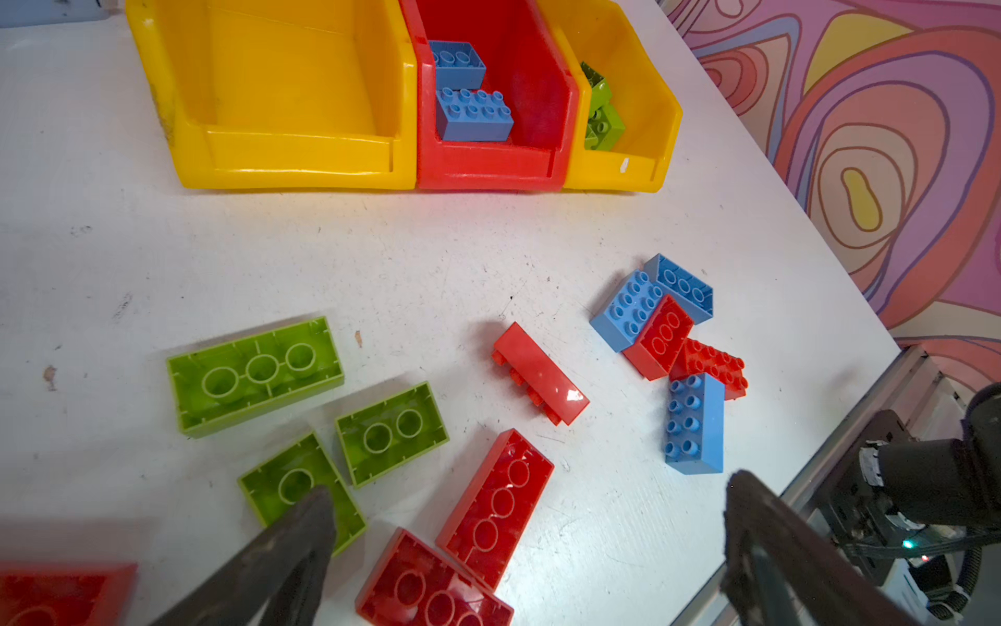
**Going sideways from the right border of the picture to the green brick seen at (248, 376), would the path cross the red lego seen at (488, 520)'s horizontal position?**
Yes

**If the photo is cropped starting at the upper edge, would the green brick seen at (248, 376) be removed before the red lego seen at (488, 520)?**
Yes

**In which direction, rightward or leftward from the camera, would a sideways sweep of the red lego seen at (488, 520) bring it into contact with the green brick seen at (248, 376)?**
Leftward

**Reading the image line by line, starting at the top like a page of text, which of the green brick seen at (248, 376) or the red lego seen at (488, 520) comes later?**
The red lego

